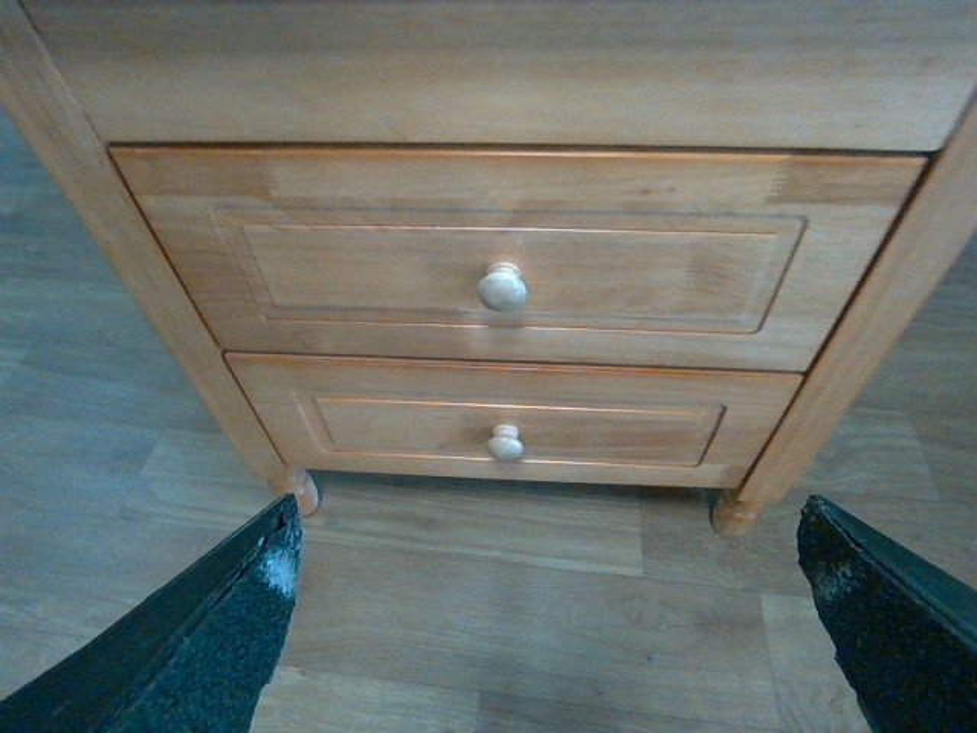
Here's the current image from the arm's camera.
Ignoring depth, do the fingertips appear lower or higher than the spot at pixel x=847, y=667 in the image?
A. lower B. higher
B. higher
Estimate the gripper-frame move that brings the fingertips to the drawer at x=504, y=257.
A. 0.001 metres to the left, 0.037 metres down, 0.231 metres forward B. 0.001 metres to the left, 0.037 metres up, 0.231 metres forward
A. 0.001 metres to the left, 0.037 metres down, 0.231 metres forward
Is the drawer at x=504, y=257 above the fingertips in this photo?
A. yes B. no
A. yes
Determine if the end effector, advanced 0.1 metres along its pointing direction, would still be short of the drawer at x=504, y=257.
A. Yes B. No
A. Yes
